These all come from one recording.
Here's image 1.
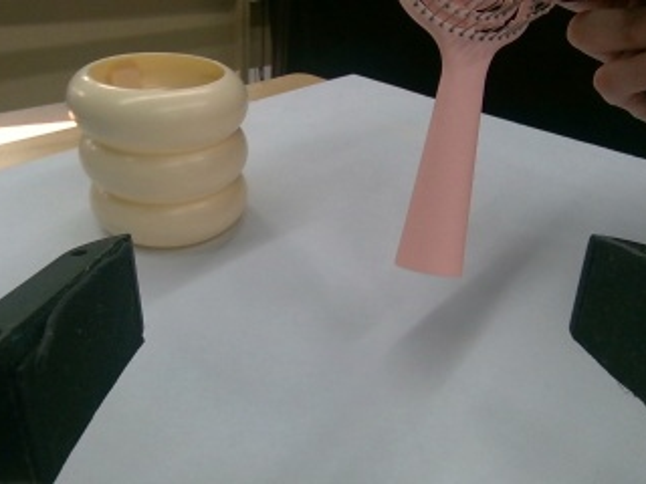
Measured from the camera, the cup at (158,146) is 23.5 cm away.
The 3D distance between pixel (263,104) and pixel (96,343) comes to 48.0 cm.
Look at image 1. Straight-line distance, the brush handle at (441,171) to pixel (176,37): 164.1 cm.
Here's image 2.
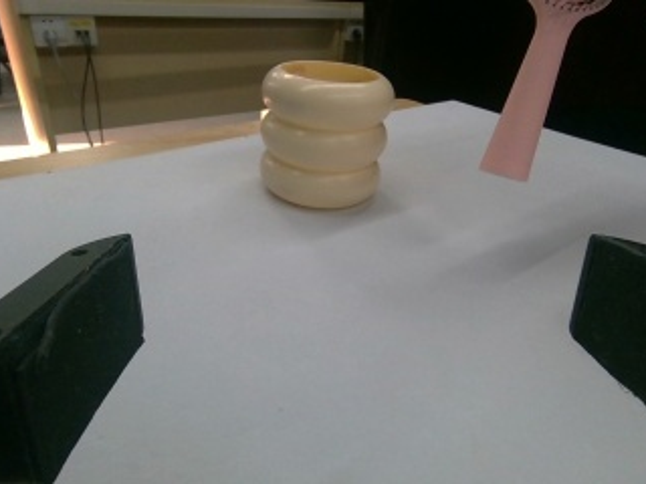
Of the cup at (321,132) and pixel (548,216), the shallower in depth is the cup at (321,132).
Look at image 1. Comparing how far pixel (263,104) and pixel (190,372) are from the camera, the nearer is pixel (190,372).
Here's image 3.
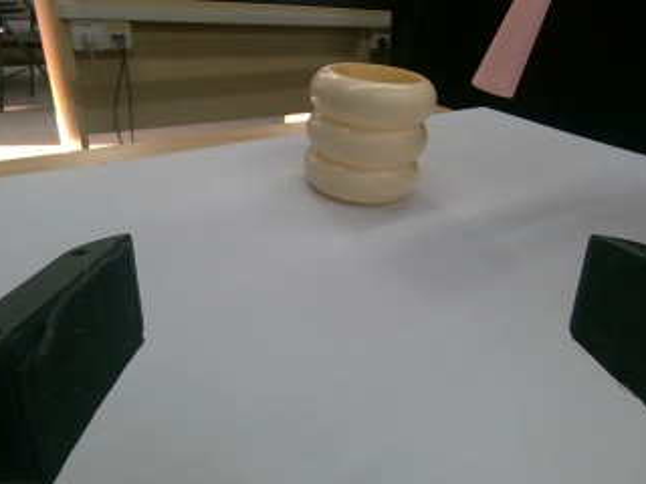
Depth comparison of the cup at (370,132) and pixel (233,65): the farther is pixel (233,65).
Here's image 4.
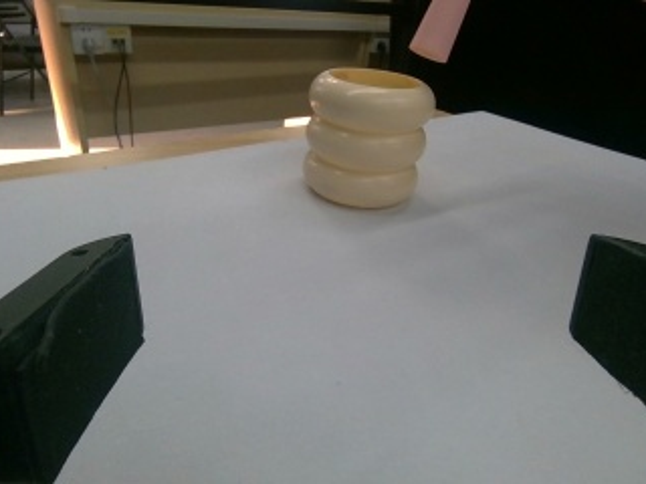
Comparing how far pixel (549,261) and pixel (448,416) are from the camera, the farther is pixel (549,261).
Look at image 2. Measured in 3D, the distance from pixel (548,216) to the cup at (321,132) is 21.4 cm.
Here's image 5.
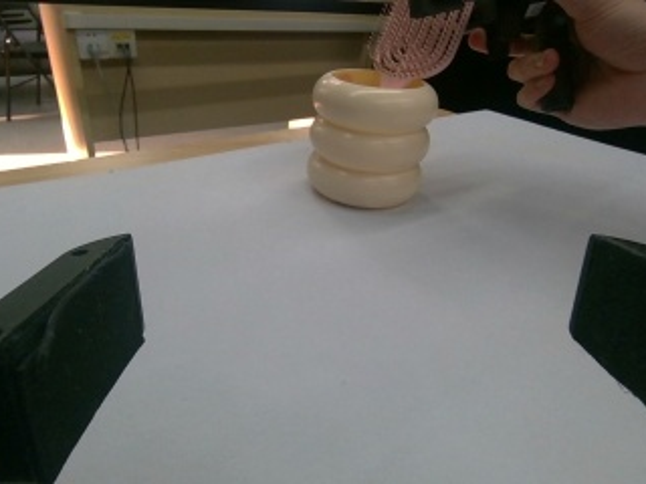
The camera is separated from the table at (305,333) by 23.8 cm.
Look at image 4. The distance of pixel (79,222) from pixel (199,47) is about 139.0 cm.
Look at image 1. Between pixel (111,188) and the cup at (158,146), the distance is 4.3 cm.
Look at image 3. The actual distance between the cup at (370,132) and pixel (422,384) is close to 20.1 cm.
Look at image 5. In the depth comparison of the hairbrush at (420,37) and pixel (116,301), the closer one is pixel (116,301).
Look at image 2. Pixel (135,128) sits 151.2 cm from the camera.
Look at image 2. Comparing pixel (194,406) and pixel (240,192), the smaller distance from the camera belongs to pixel (194,406).
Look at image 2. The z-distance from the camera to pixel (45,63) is 129.7 cm.
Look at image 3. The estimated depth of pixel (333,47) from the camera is 178.6 cm.
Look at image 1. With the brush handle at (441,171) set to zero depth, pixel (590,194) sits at 20.0 cm.
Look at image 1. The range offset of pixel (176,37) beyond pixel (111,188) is 130.6 cm.
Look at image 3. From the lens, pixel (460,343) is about 24.0 cm away.
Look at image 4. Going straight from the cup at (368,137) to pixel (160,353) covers 22.1 cm.
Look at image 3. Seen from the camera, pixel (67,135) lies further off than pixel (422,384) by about 145.9 cm.
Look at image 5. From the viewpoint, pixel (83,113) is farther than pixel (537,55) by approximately 107.4 cm.
